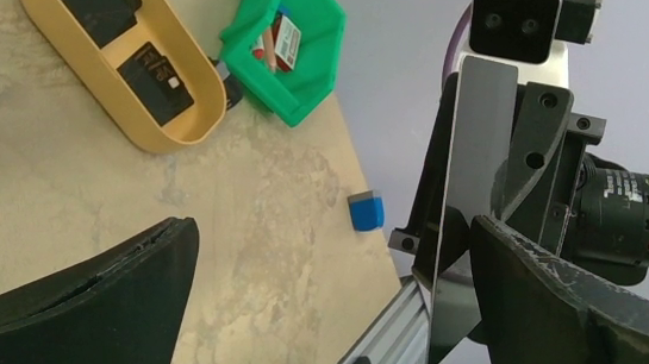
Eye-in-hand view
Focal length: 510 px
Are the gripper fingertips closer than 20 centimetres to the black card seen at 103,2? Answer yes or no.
No
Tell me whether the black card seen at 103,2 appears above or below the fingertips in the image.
Above
